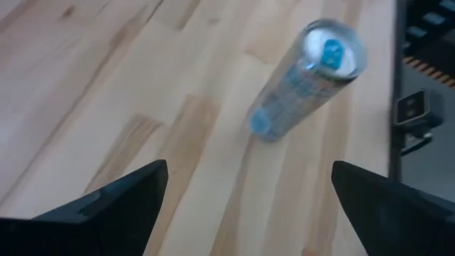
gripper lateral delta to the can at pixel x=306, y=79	4.5 cm right
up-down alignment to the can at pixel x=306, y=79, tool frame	3.3 cm up
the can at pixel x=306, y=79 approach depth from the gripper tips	7.2 cm
